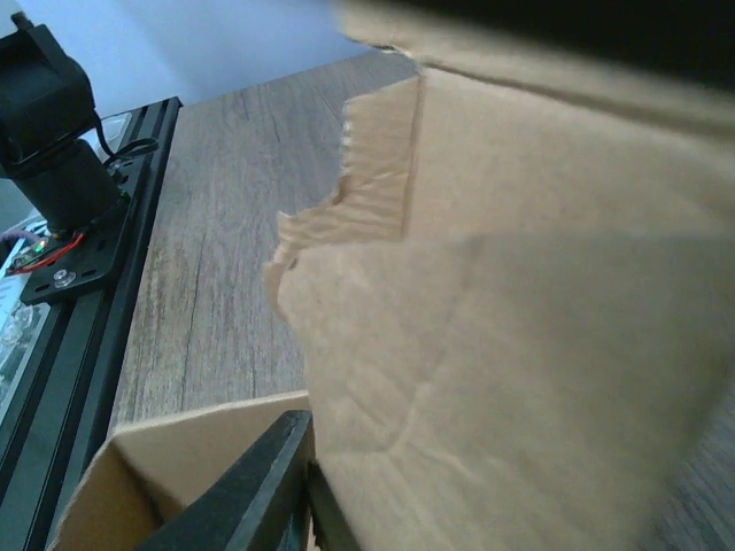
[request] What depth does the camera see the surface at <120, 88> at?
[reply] The depth is 61.1 centimeters.
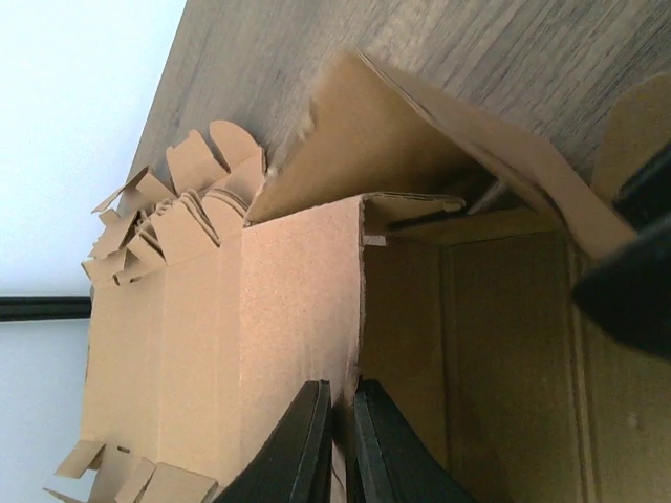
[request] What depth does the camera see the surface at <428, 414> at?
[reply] The depth is 17.2 centimeters.
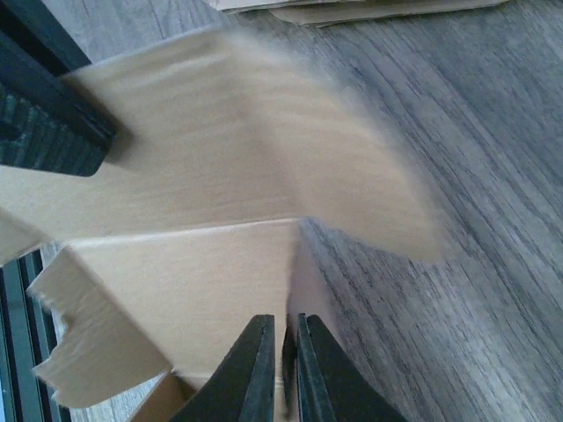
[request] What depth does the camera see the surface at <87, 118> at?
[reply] The depth is 7.2 centimeters.
